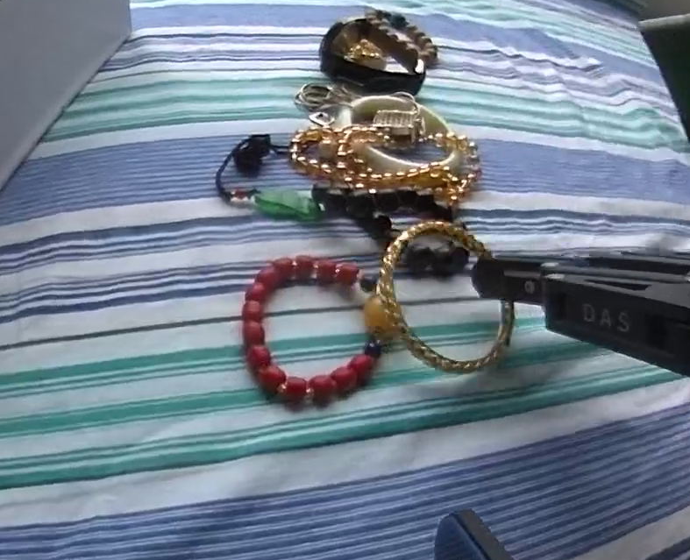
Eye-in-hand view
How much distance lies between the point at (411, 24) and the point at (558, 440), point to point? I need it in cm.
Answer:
36.0
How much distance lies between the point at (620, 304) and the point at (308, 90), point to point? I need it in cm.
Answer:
25.8
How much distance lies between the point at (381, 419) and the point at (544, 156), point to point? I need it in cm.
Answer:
24.8
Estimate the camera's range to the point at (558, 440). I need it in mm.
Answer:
223
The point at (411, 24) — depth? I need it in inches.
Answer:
17.2
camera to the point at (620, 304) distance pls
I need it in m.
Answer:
0.142
